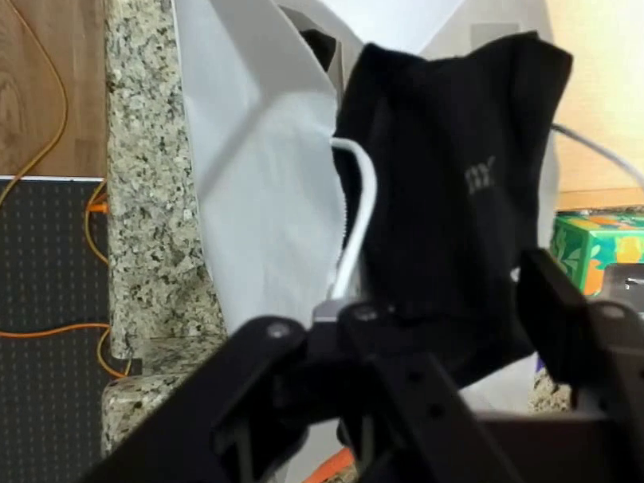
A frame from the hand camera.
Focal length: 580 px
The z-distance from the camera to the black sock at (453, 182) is 165 mm.
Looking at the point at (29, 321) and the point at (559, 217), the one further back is the point at (29, 321).
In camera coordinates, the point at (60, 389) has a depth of 1414 mm.
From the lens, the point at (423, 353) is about 103 mm away.
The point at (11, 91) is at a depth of 1219 mm.
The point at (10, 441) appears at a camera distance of 1426 mm.
